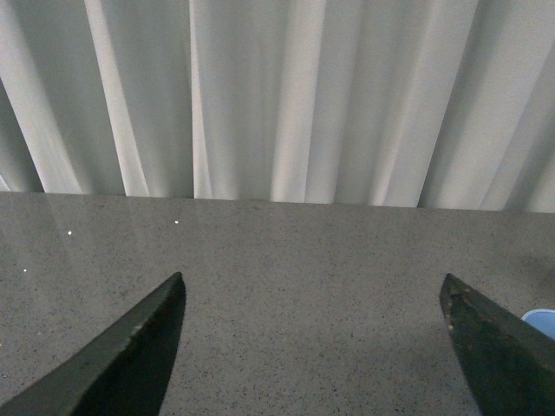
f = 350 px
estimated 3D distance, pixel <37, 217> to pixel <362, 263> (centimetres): 55.4
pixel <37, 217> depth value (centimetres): 59.6
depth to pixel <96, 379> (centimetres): 6.1
